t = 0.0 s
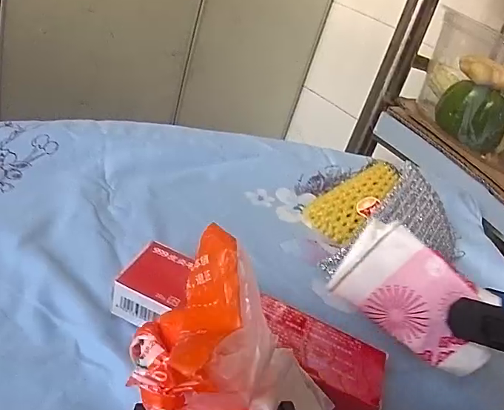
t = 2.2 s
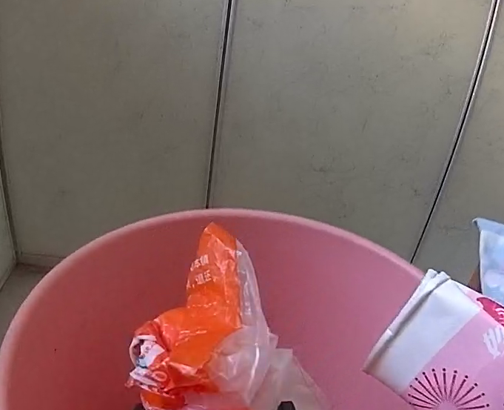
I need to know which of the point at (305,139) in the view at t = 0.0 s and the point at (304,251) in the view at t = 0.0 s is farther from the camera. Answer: point at (305,139) in the view at t = 0.0 s
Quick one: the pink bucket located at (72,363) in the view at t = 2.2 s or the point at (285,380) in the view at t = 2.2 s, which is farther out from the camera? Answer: pink bucket located at (72,363) in the view at t = 2.2 s
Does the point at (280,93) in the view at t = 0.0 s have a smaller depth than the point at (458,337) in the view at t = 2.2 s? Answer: No.
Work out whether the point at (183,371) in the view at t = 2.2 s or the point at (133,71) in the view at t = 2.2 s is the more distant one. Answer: point at (133,71) in the view at t = 2.2 s
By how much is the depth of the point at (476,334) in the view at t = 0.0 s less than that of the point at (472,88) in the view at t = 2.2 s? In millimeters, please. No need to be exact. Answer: 486
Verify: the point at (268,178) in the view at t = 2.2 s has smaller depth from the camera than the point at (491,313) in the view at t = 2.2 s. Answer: No.
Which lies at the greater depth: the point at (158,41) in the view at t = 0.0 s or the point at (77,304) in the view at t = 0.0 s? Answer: point at (158,41) in the view at t = 0.0 s
